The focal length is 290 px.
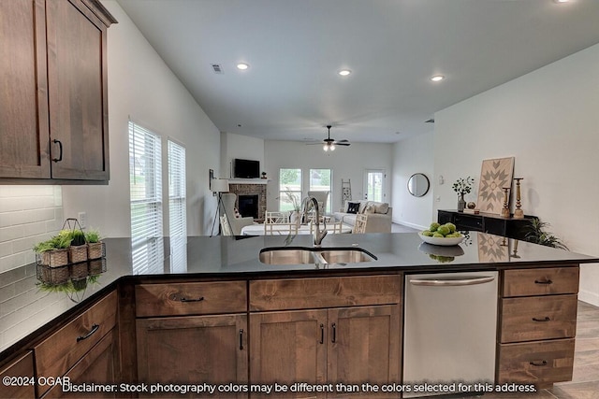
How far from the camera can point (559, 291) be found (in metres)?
1.72

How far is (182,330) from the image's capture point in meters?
1.44

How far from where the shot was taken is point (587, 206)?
3312mm

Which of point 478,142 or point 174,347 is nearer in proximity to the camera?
point 174,347

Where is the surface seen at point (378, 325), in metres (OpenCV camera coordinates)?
(0.44, 0.70, 1.58)

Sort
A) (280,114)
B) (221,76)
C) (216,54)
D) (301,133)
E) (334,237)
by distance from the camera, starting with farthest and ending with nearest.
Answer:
(301,133), (280,114), (221,76), (216,54), (334,237)

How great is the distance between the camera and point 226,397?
1489 mm

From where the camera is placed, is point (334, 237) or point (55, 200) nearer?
point (55, 200)

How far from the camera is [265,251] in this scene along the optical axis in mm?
2016

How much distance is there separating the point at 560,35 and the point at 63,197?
4.71m

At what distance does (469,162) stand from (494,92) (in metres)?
1.20

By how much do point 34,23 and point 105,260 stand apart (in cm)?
117

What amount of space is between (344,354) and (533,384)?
1.25 meters

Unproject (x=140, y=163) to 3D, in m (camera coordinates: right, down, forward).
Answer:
(-1.66, -0.38, 3.01)

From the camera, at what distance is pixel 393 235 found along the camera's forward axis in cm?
253

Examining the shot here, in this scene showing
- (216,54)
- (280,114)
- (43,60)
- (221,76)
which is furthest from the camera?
(280,114)

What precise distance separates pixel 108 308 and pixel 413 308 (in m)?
1.52

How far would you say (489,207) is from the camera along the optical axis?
4625 mm

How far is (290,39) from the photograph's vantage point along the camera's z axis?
3061 millimetres

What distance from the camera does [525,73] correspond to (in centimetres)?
402

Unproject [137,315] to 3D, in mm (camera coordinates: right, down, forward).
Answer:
(-796, 569, 1412)

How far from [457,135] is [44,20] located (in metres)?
5.89

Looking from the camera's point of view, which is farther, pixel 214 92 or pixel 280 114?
pixel 280 114
